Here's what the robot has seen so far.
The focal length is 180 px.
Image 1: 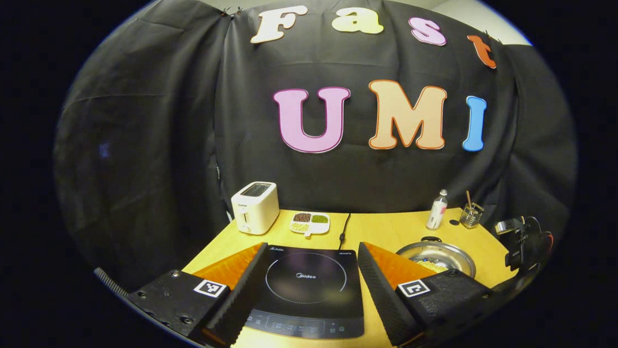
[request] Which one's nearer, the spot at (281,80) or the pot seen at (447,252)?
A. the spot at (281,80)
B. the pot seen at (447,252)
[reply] B.
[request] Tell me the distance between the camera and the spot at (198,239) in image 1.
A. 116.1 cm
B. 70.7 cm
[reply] B.
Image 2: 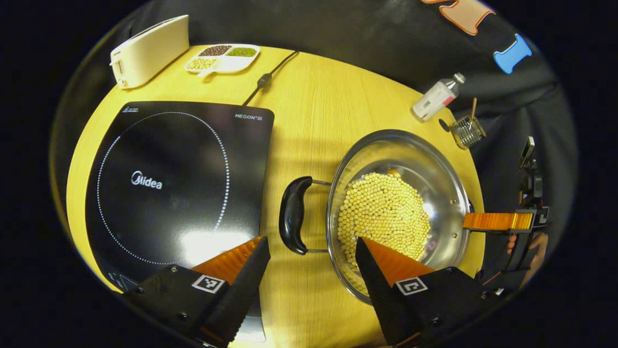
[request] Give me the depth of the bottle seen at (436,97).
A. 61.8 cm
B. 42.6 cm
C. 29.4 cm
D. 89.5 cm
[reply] C.
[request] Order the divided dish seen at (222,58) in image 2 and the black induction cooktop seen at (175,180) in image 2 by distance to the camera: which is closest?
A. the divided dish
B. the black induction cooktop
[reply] B.
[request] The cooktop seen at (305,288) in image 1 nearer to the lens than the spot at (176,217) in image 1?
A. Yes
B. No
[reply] A.
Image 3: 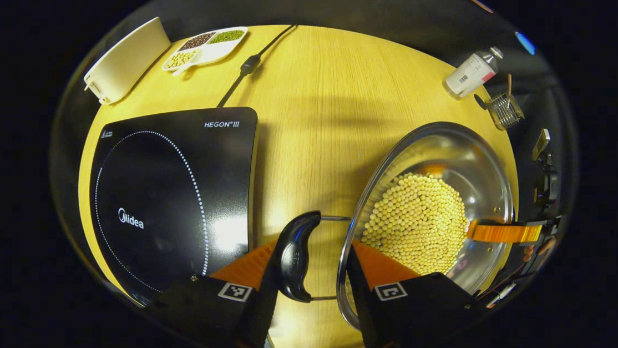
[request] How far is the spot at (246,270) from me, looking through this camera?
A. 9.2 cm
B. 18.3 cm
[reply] A.
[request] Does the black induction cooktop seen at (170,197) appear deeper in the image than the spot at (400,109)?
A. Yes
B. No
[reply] B.
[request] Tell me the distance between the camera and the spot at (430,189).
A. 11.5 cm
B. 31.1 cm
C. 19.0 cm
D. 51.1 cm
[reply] C.
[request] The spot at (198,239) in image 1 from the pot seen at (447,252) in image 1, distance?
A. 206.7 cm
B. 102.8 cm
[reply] B.
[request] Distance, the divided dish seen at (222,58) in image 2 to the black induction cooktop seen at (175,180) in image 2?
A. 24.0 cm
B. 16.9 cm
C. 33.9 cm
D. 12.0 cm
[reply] C.
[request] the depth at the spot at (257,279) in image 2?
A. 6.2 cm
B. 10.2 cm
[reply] B.
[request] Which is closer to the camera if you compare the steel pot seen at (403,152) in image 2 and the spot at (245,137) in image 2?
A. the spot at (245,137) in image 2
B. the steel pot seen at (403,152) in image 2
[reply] A.
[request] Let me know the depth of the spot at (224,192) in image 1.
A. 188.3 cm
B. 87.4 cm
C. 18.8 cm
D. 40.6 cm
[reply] B.
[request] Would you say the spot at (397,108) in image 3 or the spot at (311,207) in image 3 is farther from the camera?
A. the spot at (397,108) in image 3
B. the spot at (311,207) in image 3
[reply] A.
